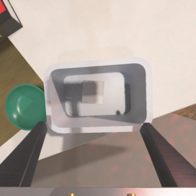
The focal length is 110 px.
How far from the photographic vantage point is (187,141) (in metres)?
0.438

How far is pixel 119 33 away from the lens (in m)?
0.199

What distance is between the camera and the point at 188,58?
0.204 m

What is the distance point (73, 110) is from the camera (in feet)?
0.671

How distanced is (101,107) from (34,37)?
17.4 centimetres

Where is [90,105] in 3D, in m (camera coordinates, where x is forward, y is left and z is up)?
(0.204, 0.014, -0.013)

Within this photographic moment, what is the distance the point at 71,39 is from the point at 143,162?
0.434 m

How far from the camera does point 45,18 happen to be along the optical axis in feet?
0.640

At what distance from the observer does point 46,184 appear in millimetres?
467

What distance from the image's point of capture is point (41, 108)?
202 mm

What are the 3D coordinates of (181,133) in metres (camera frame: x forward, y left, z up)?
(0.492, -0.331, -0.141)

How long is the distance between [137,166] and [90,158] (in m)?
0.228

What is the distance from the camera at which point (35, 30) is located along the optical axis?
196 millimetres

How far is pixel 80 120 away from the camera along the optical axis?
173 millimetres

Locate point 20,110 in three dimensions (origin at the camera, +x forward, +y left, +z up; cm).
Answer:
(20.1, 14.6, -2.4)

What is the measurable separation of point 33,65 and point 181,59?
10.05 inches
